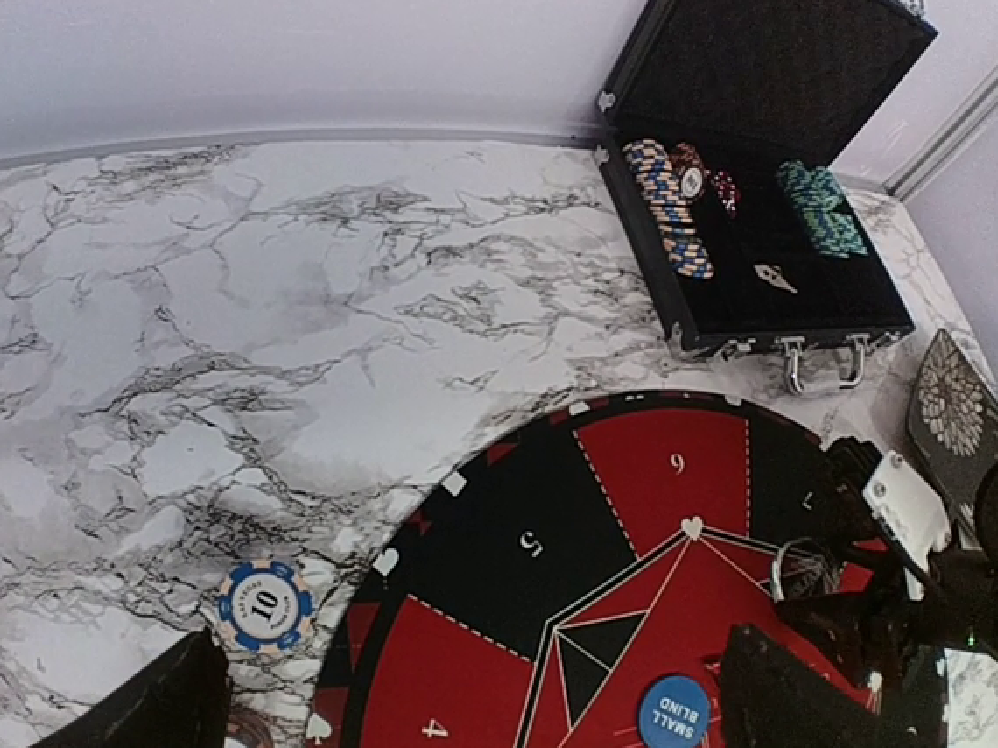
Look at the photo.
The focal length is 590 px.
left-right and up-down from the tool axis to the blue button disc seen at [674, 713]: 0.118 m right, then 0.214 m down.
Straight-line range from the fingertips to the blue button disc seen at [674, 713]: 0.269 m.
